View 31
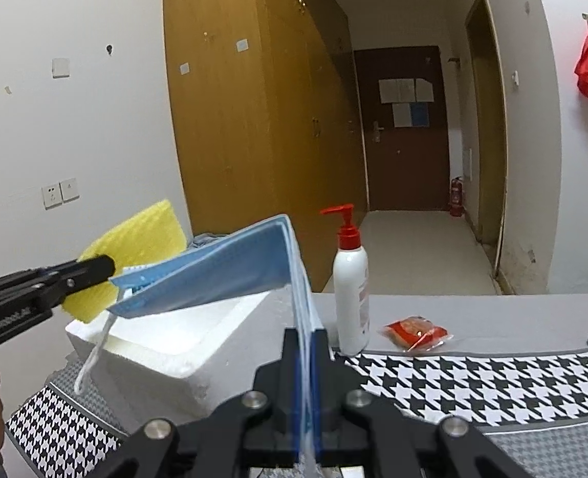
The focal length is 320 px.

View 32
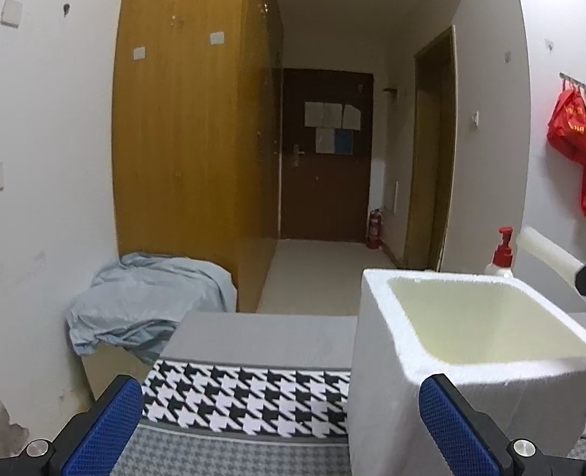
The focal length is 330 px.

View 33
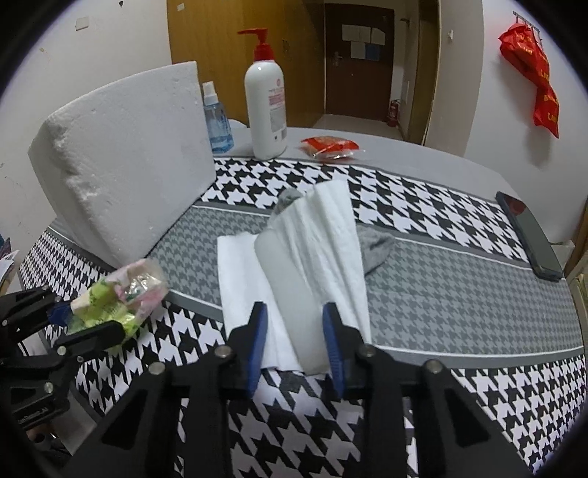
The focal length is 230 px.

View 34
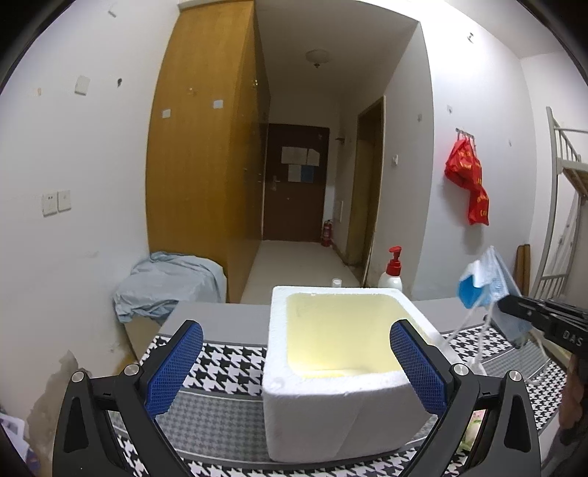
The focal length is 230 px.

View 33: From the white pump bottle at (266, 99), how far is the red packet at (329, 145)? Roughly 10.7 centimeters.
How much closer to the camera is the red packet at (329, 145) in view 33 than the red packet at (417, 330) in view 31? 10.9 centimeters.
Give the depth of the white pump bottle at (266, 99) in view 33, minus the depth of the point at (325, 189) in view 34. -353.1 centimeters.
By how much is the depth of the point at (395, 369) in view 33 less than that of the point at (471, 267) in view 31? 205.2 centimeters.
